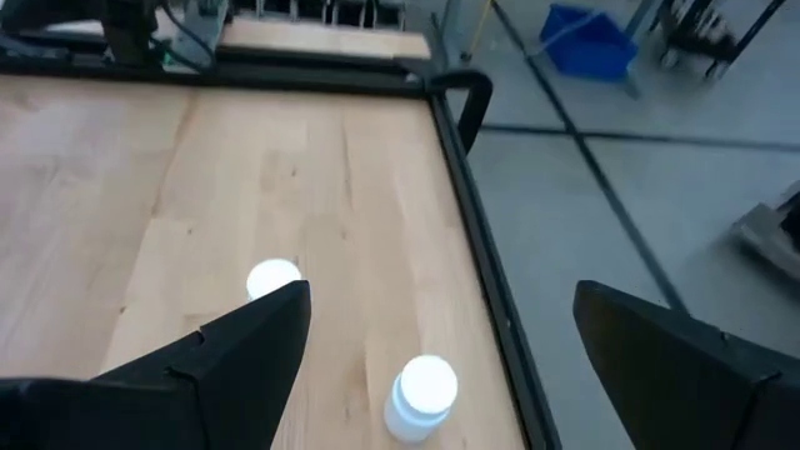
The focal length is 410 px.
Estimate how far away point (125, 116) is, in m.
0.463
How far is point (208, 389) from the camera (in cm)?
6.1
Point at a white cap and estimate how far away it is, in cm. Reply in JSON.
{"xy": [273, 273], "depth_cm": 28.7}
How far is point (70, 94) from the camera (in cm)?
46.9
